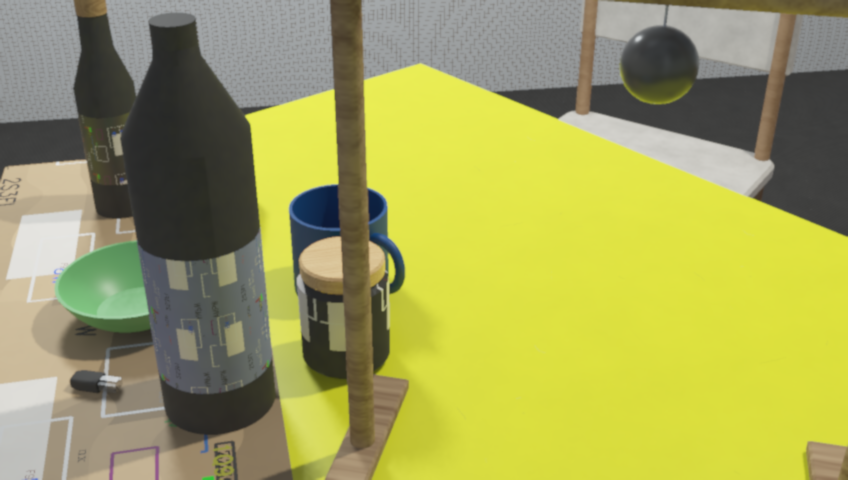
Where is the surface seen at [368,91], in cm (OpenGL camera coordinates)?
(-7.6, 20.4, -137.5)

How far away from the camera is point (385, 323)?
32.17 inches

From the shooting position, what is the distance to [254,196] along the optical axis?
2.310 ft

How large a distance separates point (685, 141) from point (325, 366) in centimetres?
132.7

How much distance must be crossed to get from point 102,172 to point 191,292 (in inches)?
15.31

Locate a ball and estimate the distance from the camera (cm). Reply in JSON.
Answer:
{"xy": [659, 64], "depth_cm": 53.0}

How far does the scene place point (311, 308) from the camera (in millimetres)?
792

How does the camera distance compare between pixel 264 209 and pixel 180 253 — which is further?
pixel 264 209

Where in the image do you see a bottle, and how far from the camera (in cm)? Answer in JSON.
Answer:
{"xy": [102, 108], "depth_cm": 99.7}

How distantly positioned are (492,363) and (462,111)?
0.545 meters

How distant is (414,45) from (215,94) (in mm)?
2694

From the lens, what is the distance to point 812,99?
3368mm

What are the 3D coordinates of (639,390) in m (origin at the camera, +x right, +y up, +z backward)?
(0.175, -0.122, -0.812)

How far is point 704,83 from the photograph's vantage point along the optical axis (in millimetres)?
3494

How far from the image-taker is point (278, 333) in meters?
0.880

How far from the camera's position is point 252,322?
73.5cm

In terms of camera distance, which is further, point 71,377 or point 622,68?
point 71,377

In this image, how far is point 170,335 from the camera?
72.3 cm

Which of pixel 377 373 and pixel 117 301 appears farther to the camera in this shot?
pixel 117 301
